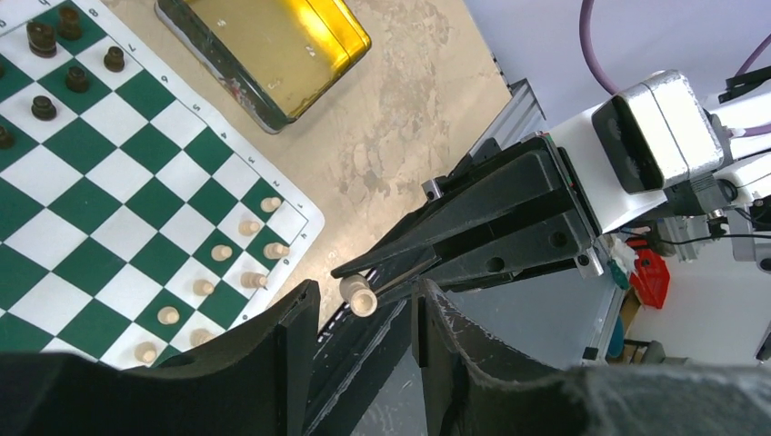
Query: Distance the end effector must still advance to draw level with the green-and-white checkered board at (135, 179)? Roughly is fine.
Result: 7 in.
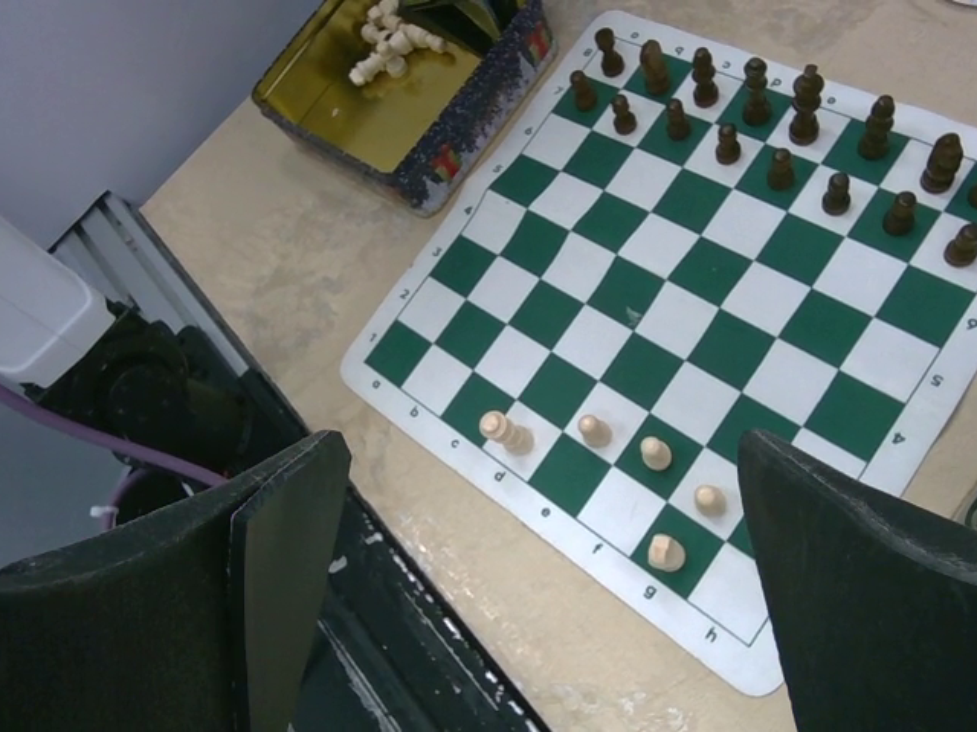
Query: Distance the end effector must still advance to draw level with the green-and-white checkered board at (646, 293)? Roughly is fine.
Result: 8 in.
